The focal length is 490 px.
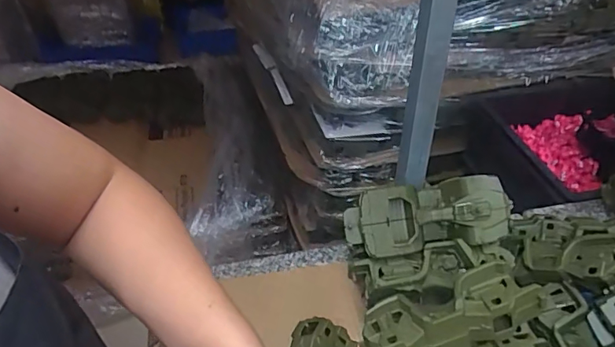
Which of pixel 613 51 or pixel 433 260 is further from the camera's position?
pixel 613 51

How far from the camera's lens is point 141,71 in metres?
2.254

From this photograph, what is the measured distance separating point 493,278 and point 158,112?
1813mm

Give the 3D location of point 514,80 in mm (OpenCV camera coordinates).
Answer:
(490, -219, 1156)

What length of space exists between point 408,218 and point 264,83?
3.330 feet

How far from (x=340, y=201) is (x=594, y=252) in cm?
71.3

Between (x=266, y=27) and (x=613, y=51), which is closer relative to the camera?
(x=613, y=51)

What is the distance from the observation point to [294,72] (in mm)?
1195

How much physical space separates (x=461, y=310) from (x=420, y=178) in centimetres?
21.3

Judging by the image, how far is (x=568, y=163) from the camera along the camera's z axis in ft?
3.309

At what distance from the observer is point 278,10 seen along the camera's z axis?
4.254ft

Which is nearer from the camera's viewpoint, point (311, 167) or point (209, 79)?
point (311, 167)

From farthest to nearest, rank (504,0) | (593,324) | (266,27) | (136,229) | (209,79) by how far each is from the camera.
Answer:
1. (209,79)
2. (266,27)
3. (504,0)
4. (593,324)
5. (136,229)

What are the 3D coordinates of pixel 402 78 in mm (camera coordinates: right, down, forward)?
(207, -207, 1072)

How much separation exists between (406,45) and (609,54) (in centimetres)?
51.3

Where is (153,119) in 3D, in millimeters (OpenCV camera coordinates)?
(-632, -223, 2053)

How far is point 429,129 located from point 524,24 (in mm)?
590

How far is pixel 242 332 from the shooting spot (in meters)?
0.320

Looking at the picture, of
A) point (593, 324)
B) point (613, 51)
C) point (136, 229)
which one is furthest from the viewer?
point (613, 51)

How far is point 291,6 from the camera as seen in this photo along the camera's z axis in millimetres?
1192

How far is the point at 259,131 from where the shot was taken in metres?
1.698

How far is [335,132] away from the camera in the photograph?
1174 mm

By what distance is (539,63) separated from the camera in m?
1.114
